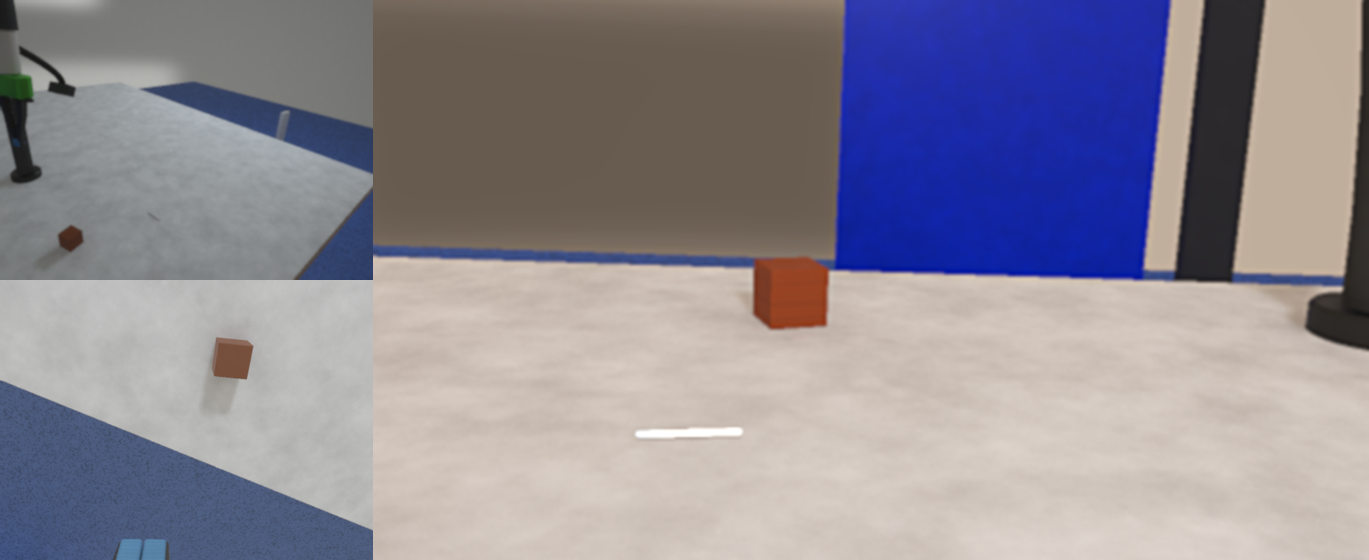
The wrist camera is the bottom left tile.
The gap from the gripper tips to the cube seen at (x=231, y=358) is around 9.0 inches.
